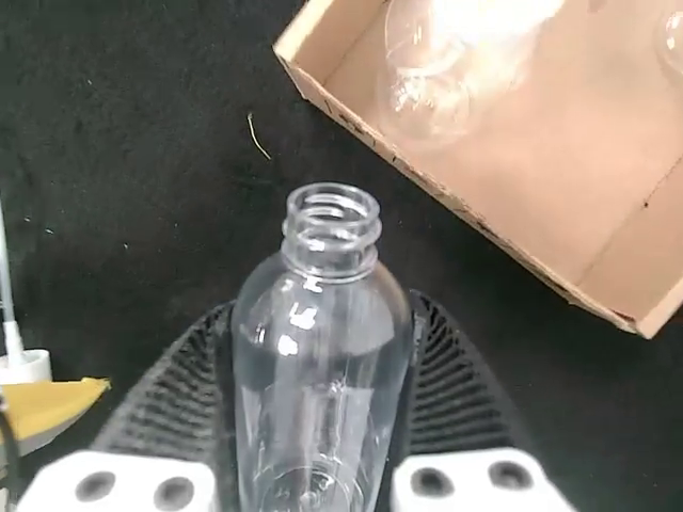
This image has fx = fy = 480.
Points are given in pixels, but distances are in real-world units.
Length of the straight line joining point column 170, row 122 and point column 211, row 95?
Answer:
Approximately 2.2 cm
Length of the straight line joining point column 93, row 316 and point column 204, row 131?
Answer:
Approximately 10.0 cm
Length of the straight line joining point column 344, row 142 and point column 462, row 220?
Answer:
Approximately 6.1 cm
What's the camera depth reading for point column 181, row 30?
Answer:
Approximately 21.3 cm
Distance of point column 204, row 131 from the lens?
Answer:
Approximately 21.5 cm
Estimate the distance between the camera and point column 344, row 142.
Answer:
Approximately 21.0 cm
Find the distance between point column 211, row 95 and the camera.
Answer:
Approximately 21.4 cm
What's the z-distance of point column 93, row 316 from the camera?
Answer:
Approximately 22.6 cm
